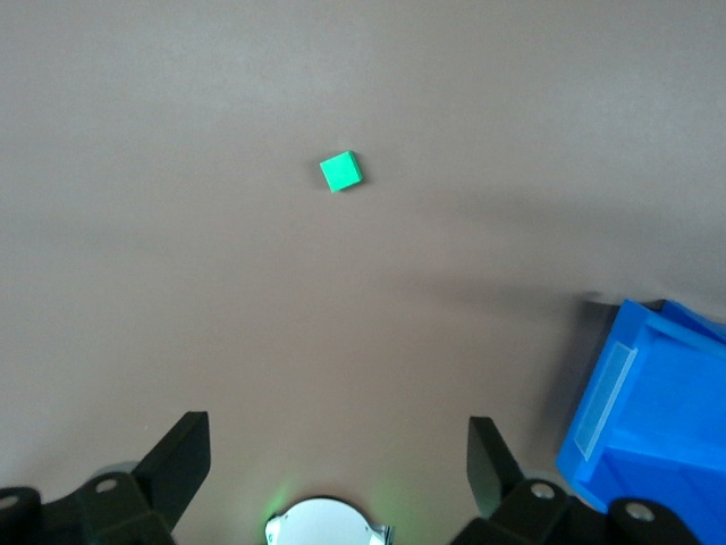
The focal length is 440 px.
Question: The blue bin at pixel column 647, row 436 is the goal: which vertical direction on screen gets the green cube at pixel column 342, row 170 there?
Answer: down

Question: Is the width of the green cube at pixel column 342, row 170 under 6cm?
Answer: Yes.

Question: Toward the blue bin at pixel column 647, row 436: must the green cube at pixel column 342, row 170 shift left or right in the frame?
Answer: right

